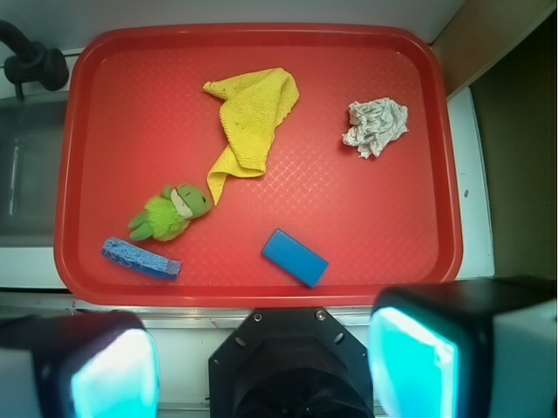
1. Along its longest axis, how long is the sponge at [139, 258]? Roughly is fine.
Looks like 0.08 m.
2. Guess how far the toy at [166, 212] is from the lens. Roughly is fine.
Somewhere near 0.28 m.
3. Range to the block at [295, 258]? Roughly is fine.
Somewhere near 0.28 m.
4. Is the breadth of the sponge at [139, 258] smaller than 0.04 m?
yes
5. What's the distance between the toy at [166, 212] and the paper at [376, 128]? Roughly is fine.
Looks like 0.23 m.
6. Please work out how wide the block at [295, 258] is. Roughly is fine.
Roughly 0.03 m.
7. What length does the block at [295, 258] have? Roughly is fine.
I'd put the block at [295, 258] at 0.06 m.
